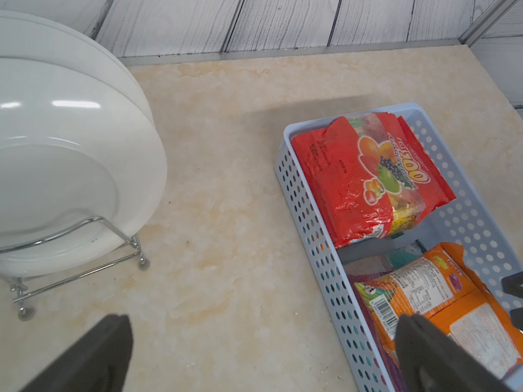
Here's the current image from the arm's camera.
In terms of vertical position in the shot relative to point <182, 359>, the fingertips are further up.
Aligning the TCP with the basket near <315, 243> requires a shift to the right.
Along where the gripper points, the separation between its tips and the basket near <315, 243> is 21 centimetres.
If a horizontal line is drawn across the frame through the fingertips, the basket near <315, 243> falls above it.
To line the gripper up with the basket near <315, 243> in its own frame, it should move 7 centimetres to the right and 16 centimetres down.
